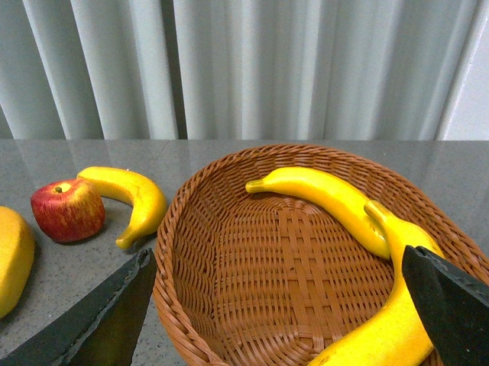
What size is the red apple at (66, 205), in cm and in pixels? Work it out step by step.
True span ≈ 6.8 cm
Opposite edges: (59, 182), (77, 239)
Span in pixels = √((77 - 59)² + (239 - 182)²) = 60 px
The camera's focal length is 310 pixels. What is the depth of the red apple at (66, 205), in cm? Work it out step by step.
Depth = focal length × true span / span in pixels = 310 × 6.8 / 60 = 35.1 cm
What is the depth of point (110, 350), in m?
0.073
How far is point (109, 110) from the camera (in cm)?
61.0
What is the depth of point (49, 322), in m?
0.256
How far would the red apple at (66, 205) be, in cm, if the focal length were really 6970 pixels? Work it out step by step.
Depth = focal length × true span / span in pixels = 6970 × 6.8 / 60 = 789.9 cm
